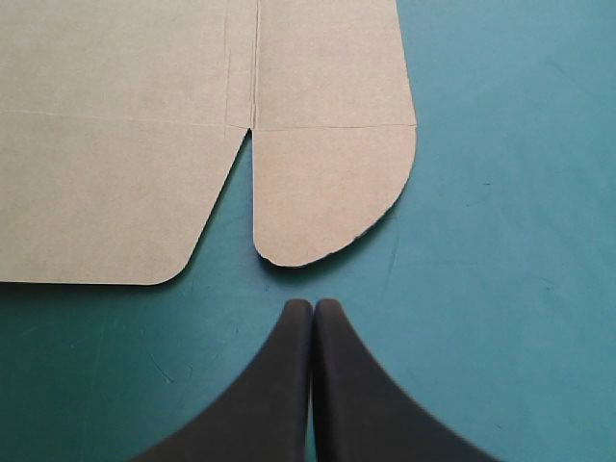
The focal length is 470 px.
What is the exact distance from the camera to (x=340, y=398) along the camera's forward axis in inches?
2.99

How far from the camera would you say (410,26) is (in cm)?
28.5

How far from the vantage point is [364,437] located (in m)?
0.065

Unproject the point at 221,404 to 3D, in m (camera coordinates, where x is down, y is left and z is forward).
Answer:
(0.030, 0.013, 0.074)

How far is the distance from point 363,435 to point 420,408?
13 millimetres

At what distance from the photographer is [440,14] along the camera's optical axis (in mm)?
290

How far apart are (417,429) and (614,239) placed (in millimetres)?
196

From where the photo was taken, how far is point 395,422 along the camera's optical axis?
2.72 inches

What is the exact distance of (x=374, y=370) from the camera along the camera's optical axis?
0.086 metres

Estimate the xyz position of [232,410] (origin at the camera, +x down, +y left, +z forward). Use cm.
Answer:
(3.0, 1.1, 7.2)

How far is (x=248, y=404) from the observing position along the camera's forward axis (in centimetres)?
7.4

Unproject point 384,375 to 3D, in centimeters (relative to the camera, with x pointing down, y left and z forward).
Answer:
(3.0, -1.4, 8.5)

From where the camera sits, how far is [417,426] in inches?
2.68

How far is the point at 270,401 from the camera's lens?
0.074 metres
